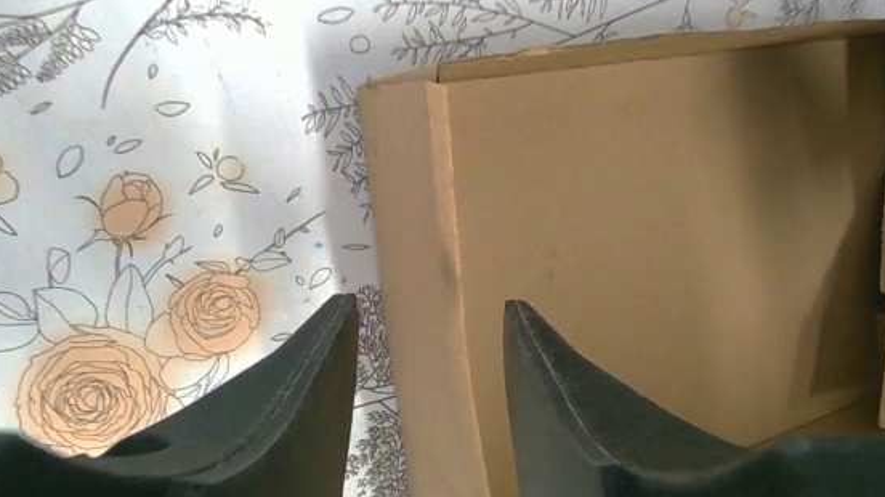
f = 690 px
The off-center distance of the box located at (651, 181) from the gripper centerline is 82 mm right.
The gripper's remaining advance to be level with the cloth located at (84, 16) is 79 mm.
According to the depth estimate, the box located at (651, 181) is 265 mm from the camera.
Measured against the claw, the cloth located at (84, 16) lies left.
